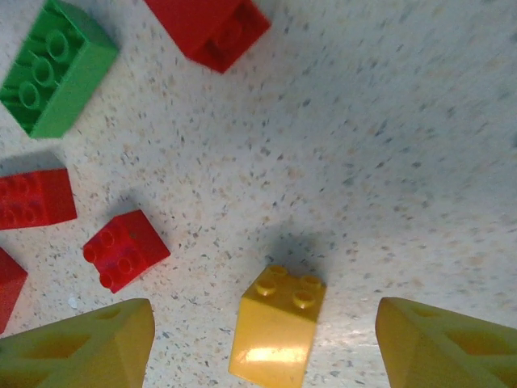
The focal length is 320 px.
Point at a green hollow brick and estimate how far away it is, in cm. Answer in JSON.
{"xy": [65, 56], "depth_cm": 15.1}
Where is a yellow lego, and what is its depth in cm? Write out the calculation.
Pixel: (279, 311)
Opposite edges: (238, 318), (313, 336)
Size in the image = sqrt((313 - 238)**2 + (336 - 318)**2) = 77 px
Real size ~ 3.1 cm
Depth = focal length * real size / size in the image = 320 * 3.1 / 77 = 12.9 cm
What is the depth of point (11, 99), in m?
0.168
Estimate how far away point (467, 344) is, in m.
0.071
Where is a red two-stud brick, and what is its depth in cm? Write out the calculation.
Pixel: (128, 246)
Opposite edges: (96, 268), (153, 228)
Size in the image = sqrt((153 - 96)**2 + (268 - 228)**2) = 70 px
Real size ~ 3.5 cm
Depth = focal length * real size / size in the image = 320 * 3.5 / 70 = 16.0 cm
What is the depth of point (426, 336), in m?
0.067
